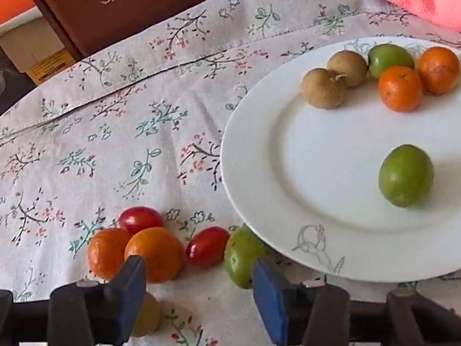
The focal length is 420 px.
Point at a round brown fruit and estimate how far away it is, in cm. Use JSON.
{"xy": [319, 86], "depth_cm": 26.1}
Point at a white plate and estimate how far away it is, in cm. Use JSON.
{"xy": [301, 167], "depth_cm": 24.6}
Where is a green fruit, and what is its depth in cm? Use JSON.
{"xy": [406, 172], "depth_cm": 18.5}
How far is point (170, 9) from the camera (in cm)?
40.2
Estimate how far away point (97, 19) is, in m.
0.408
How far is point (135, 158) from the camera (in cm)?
32.6
